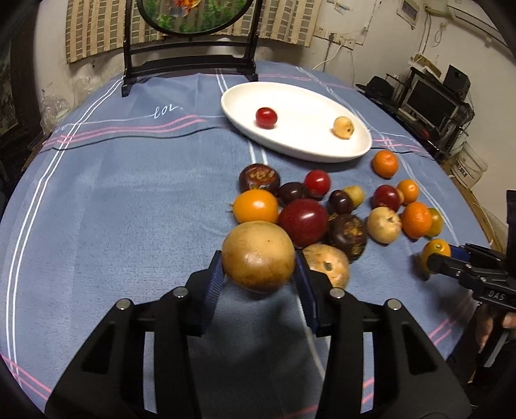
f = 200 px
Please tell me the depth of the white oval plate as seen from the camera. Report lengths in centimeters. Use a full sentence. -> The camera is separated from the white oval plate by 29.3 centimeters.
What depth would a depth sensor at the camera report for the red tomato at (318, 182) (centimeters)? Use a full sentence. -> In camera coordinates, the red tomato at (318, 182) has a depth of 20.0 centimeters.
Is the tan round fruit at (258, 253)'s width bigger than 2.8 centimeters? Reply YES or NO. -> YES.
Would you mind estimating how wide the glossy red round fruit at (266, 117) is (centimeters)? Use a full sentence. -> In reality, the glossy red round fruit at (266, 117) is 3.2 centimeters wide.
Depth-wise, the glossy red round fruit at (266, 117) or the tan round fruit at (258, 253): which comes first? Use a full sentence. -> Comparing the glossy red round fruit at (266, 117) with the tan round fruit at (258, 253), the nearer to the camera is the tan round fruit.
